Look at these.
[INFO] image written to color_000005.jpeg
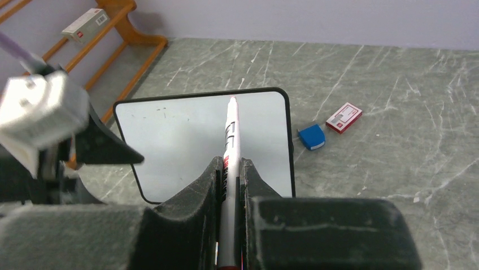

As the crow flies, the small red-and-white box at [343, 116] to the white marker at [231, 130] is 15.8 inches.
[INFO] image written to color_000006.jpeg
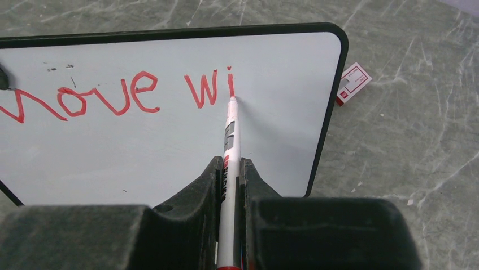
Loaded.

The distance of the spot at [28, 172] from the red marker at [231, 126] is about 7.5 inches.
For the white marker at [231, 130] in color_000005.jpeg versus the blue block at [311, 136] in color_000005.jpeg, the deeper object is the blue block.
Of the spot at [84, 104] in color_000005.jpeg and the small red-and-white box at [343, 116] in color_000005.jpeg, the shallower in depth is the spot at [84, 104] in color_000005.jpeg.
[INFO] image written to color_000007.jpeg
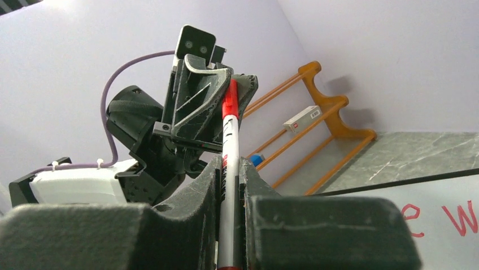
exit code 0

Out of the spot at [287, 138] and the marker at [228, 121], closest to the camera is the marker at [228, 121].
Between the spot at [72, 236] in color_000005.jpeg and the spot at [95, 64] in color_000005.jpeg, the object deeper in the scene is the spot at [95, 64] in color_000005.jpeg.
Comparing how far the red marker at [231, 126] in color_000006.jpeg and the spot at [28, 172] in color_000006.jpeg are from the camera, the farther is the spot at [28, 172] in color_000006.jpeg.
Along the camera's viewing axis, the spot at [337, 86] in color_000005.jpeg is 22.3 inches out.
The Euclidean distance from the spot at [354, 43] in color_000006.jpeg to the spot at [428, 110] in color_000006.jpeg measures 6.4 inches.
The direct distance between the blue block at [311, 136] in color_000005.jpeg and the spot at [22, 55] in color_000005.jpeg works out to 17.0 inches.
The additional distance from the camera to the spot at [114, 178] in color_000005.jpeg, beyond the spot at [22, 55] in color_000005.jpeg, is 15.8 inches.
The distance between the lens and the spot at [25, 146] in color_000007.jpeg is 25.0 inches.
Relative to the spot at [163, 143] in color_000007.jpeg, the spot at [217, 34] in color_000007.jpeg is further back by 19.3 inches.
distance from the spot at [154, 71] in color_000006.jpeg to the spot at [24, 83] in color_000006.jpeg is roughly 3.4 inches
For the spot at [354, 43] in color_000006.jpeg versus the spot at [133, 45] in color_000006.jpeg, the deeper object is the spot at [354, 43] in color_000006.jpeg.
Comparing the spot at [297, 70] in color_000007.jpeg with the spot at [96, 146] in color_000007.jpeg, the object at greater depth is the spot at [297, 70] in color_000007.jpeg.
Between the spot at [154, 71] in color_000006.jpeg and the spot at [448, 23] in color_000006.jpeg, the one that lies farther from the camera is the spot at [448, 23] in color_000006.jpeg.
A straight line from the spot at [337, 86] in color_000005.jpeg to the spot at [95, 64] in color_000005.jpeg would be 29.9 inches long.
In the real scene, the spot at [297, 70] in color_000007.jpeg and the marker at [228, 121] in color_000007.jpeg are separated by 30.3 inches, point to point.
